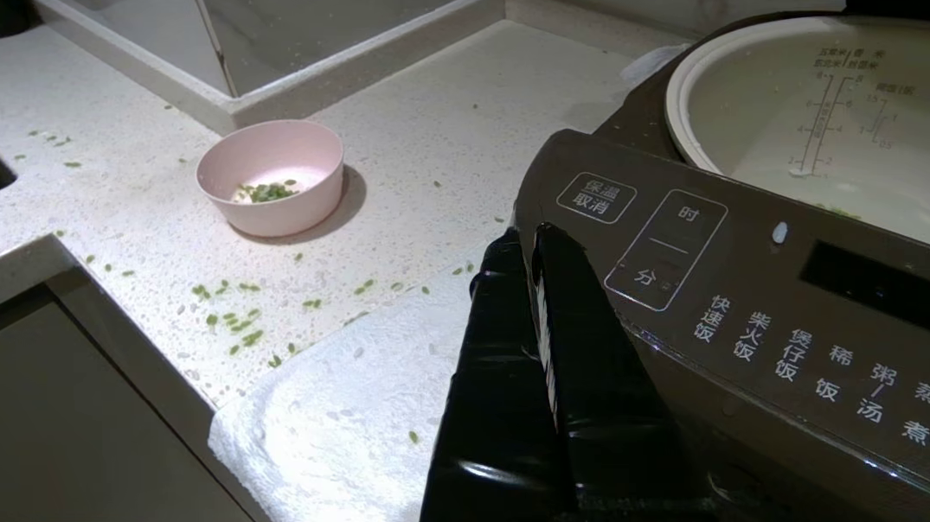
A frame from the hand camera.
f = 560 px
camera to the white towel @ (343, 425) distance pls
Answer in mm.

330mm

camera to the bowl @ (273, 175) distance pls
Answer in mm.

504mm

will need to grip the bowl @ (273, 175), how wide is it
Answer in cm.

11.9cm

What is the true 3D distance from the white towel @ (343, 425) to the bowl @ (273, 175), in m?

0.273m

